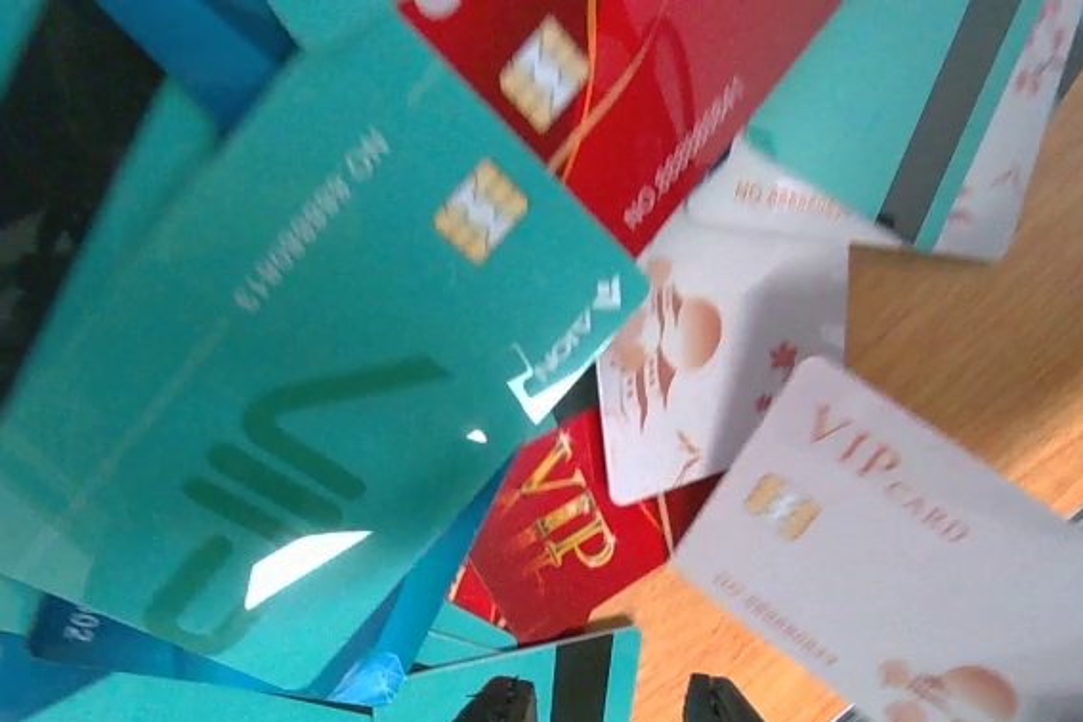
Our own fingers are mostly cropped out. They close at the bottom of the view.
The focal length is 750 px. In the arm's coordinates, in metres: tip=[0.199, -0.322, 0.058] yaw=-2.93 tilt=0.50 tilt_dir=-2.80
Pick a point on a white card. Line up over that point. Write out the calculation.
White card: pixel (936, 593)
Going straight down, the gripper lands at: (492, 559)
Offset right in the image ≈ 0.064 m
Offset up in the image ≈ -0.002 m
Image right, in the arm's axes = (cos(yaw), sin(yaw)) = (cos(-2.93), sin(-2.93)) = (-0.978, -0.210)
Image up, in the arm's axes = (-sin(yaw), cos(yaw)) = (0.210, -0.978)
Move = offset right × image right + offset up × image up = 0.064 × (-0.978, -0.210) + (-0.002) × (0.210, -0.978) = (-0.063, -0.011) m
Goal = tip + move = (0.199, -0.322) + (-0.063, -0.011) = (0.136, -0.333) m
Length of the move = √((-0.063)² + (-0.011)²) = 0.064 m
Already lined up (within 0.02 m)? 0.064 ≥ 0.02, so no
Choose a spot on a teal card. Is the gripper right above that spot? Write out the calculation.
Teal card: pixel (371, 295)
Going straight down, the gripper lands at: (492, 559)
Offset right in the image ≈ -0.017 m
Offset up in the image ≈ 0.050 m
Image right, in the arm's axes = (cos(yaw), sin(yaw)) = (cos(-2.93), sin(-2.93)) = (-0.978, -0.210)
Image up, in the arm's axes = (-sin(yaw), cos(yaw)) = (0.210, -0.978)
Move = offset right × image right + offset up × image up = -0.017 × (-0.978, -0.210) + 0.050 × (0.210, -0.978) = (0.027, -0.045) m
Goal = tip + move = (0.199, -0.322) + (0.027, -0.045) = (0.226, -0.367) m
Length of the move = √(0.027² + (-0.045)²) = 0.052 m
Lined up (within 0.02 m)? 0.052 ≥ 0.02, so no
